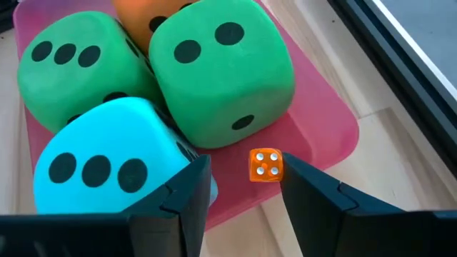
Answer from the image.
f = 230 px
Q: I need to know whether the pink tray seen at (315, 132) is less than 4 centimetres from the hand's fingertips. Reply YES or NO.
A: NO.
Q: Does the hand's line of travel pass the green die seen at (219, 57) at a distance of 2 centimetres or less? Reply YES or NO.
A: NO.
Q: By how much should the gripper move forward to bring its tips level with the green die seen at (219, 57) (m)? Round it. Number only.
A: 0.04
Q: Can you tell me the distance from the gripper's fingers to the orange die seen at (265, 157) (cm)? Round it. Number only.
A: 1
